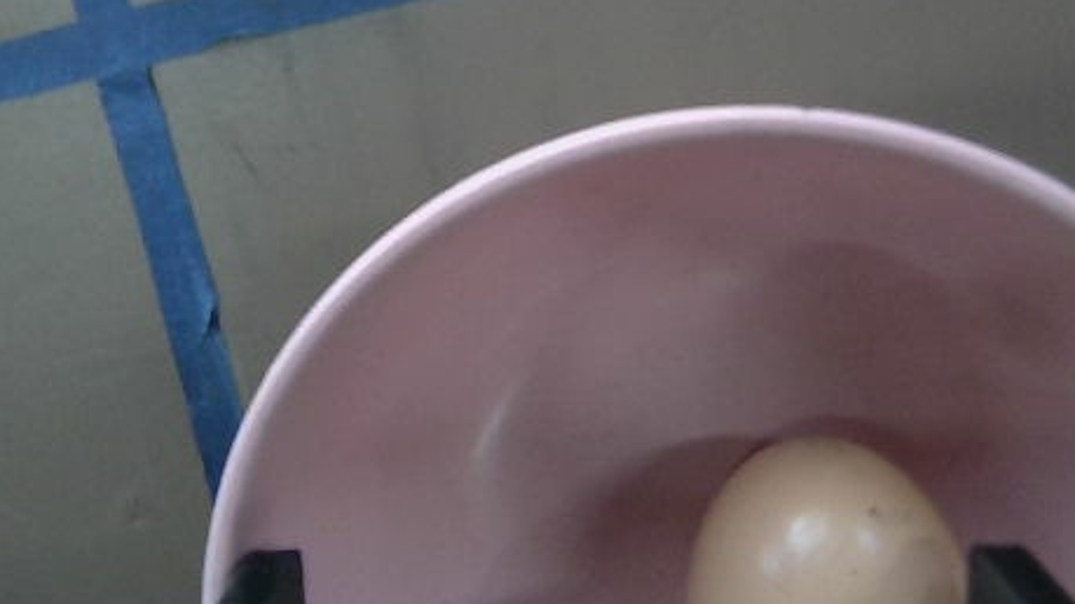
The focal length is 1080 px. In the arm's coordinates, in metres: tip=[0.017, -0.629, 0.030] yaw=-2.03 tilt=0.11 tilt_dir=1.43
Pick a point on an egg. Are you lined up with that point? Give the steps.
Egg: pixel (830, 579)
Where the gripper would land: (632, 512)
Error right in the picture ≈ 0.027 m
Error up in the picture ≈ 0.006 m, ignoring height (the point only appears below the landing spot because of the viewpoint)
Picture right, in the arm's axes = (cos(yaw), sin(yaw)) = (cos(-2.03), sin(-2.03)) = (-0.443, -0.896)
Picture up, in the arm's axes = (-sin(yaw), cos(yaw)) = (0.896, -0.443)
Move = error right × picture right + error up × picture up = 0.027 × (-0.443, -0.896) + 0.006 × (0.896, -0.443) = (-0.007, -0.027) m
Goal = tip + move = (0.017, -0.629) + (-0.007, -0.027) = (0.010, -0.656) m
Length of the move = √((-0.007)² + (-0.027)²) = 0.028 m
Lined up (within 0.02 m)? 0.028 ≥ 0.02, so no
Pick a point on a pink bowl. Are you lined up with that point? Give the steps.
Pink bowl: pixel (490, 251)
Where the gripper would land: (632, 512)
Error right in the picture ≈ -0.019 m
Error up in the picture ≈ 0.050 m
Picture right, in the arm's axes = (cos(yaw), sin(yaw)) = (cos(-2.03), sin(-2.03)) = (-0.443, -0.896)
Picture up, in the arm's axes = (-sin(yaw), cos(yaw)) = (0.896, -0.443)
Move = error right × picture right + error up × picture up = -0.019 × (-0.443, -0.896) + 0.050 × (0.896, -0.443) = (0.053, -0.005) m
Goal = tip + move = (0.017, -0.629) + (0.053, -0.005) = (0.070, -0.634) m
Length of the move = √(0.053² + (-0.005)²) = 0.053 m
Lined up (within 0.02 m)? 0.053 ≥ 0.02, so no
